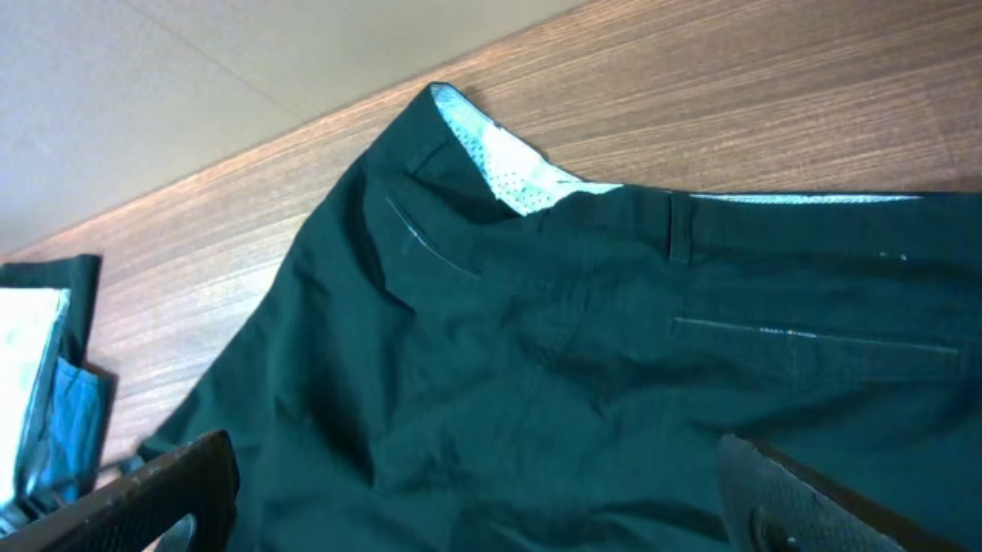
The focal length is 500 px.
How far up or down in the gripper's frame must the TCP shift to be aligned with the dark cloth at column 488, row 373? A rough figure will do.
The gripper should go 5 inches down.
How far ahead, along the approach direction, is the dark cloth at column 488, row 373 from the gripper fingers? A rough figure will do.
Roughly 8 inches ahead of the tips.
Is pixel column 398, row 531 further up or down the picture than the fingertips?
Pixel column 398, row 531 is further down in the picture.
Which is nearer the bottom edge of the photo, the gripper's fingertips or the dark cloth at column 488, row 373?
The gripper's fingertips are closer to the bottom edge than the dark cloth at column 488, row 373.
